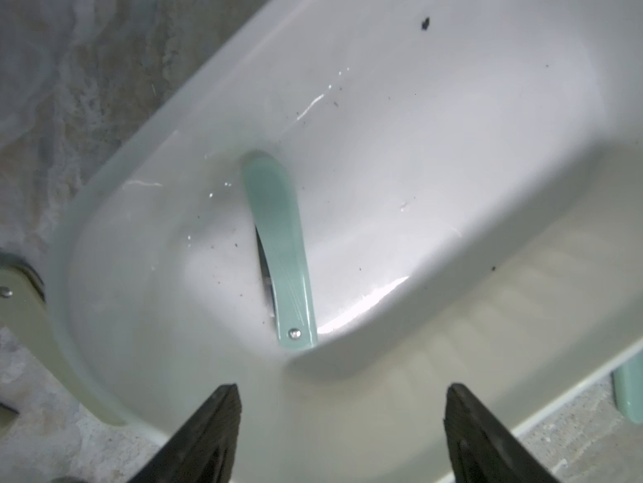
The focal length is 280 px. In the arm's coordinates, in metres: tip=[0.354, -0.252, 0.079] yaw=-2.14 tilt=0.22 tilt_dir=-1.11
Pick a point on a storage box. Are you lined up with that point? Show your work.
Storage box: pixel (463, 330)
Going straight down, the gripper lands at: (326, 300)
Gap right in the image ≈ 0.081 m
Gap up in the image ≈ -0.022 m
Image right, in the arm's axes = (cos(yaw), sin(yaw)) = (cos(-2.14), sin(-2.14)) = (-0.539, -0.842)
Image up, in the arm's axes = (-sin(yaw), cos(yaw)) = (0.842, -0.539)
Move = gap right · image right + gap up · image up = 0.081 · (-0.539, -0.842) + (-0.022) · (0.842, -0.539) = (-0.062, -0.056) m
New position = tip + move = (0.354, -0.252) + (-0.062, -0.056) = (0.292, -0.308) m
Length of the move = √((-0.062)² + (-0.056)²) = 0.084 m
Lined up (within 0.02 m)? 0.084 ≥ 0.02, so no
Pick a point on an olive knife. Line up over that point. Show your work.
Olive knife: pixel (20, 314)
Going straight down, the gripper lands at: (326, 300)
Gap right in the image ≈ -0.158 m
Gap up in the image ≈ 0.002 m
Image right, in the arm's axes = (cos(yaw), sin(yaw)) = (cos(-2.14), sin(-2.14)) = (-0.539, -0.842)
Image up, in the arm's axes = (-sin(yaw), cos(yaw)) = (0.842, -0.539)
Move = gap right · image right + gap up · image up = -0.158 · (-0.539, -0.842) + 0.002 · (0.842, -0.539) = (0.087, 0.132) m
New position = tip + move = (0.354, -0.252) + (0.087, 0.132) = (0.441, -0.120) m
Length of the move = √(0.087² + 0.132²) = 0.158 m
Lined up already (within 0.02 m)? 0.158 ≥ 0.02, so no
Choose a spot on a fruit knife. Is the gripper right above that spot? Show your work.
Fruit knife: pixel (281, 247)
Going straight down, the gripper lands at: (326, 300)
Gap right in the image ≈ -0.022 m
Gap up in the image ≈ 0.036 m
Image right, in the arm's axes = (cos(yaw), sin(yaw)) = (cos(-2.14), sin(-2.14)) = (-0.539, -0.842)
Image up, in the arm's axes = (-sin(yaw), cos(yaw)) = (0.842, -0.539)
Move = gap right · image right + gap up · image up = -0.022 · (-0.539, -0.842) + 0.036 · (0.842, -0.539) = (0.042, -0.001) m
New position = tip + move = (0.354, -0.252) + (0.042, -0.001) = (0.396, -0.253) m
Length of the move = √(0.042² + (-0.001)²) = 0.042 m
Lined up (within 0.02 m)? 0.042 ≥ 0.02, so no
